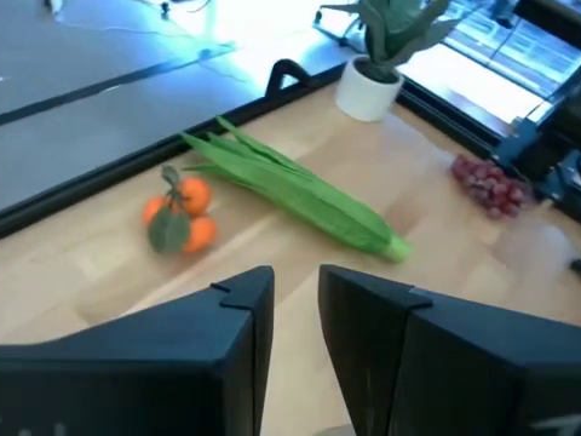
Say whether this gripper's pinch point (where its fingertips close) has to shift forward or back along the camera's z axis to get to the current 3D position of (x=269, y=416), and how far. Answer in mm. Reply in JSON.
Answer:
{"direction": "forward", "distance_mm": 237}

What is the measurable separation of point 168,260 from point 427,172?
436mm

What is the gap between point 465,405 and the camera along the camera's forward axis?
0.161ft

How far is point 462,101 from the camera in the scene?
0.809 metres

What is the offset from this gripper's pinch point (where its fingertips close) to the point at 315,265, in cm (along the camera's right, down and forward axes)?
(2.7, 3.6, 35.8)

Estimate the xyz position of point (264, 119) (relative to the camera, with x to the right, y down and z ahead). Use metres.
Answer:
(-0.043, -0.156, 0.623)

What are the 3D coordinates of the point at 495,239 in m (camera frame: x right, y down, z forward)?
(0.292, 0.031, 0.584)

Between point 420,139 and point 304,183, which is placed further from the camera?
point 420,139

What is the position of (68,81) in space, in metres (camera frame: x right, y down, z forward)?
(-1.054, -0.647, 1.772)

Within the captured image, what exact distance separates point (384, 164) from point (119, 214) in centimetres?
40.2

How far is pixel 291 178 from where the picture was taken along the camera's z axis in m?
0.484

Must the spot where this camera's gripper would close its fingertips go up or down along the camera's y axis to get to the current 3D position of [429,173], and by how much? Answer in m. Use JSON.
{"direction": "up", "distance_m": 0.091}

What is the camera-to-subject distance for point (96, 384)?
3.4 cm

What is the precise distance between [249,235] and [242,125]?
0.688ft

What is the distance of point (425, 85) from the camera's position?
81.1 cm

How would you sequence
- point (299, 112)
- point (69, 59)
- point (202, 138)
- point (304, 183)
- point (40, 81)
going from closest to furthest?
point (304, 183), point (202, 138), point (299, 112), point (40, 81), point (69, 59)

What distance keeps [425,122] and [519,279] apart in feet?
1.079

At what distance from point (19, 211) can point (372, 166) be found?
0.475 metres

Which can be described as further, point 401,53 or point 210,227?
point 401,53

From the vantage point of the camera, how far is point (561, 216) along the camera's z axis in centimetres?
66.7

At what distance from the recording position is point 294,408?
35.7cm

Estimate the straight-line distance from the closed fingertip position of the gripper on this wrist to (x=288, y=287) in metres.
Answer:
0.331

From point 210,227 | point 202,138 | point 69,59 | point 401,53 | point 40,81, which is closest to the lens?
point 210,227

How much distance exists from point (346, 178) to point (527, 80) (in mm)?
710

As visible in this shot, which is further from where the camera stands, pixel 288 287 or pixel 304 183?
pixel 304 183

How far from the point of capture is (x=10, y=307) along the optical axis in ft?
1.114

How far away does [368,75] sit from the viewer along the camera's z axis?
2.177ft
